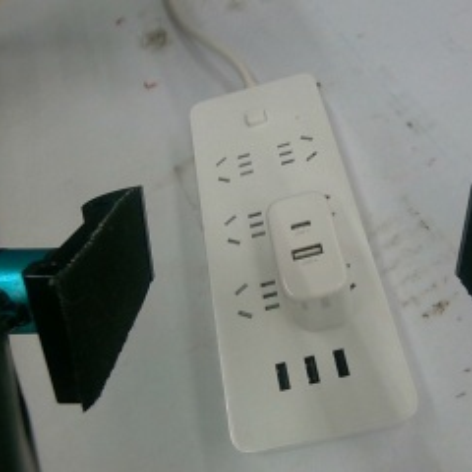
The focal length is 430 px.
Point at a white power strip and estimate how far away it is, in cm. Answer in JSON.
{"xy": [315, 374], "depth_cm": 19.8}
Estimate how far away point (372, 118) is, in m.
0.291
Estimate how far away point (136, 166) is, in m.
0.314
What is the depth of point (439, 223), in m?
0.250
